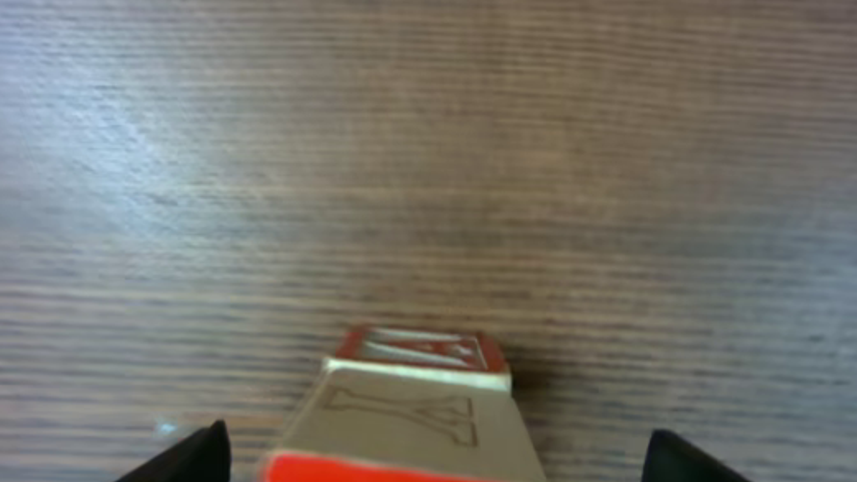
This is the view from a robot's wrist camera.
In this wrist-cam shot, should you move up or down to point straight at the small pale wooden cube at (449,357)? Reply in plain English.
Up, in the camera frame.

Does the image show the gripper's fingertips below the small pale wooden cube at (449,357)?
Yes.

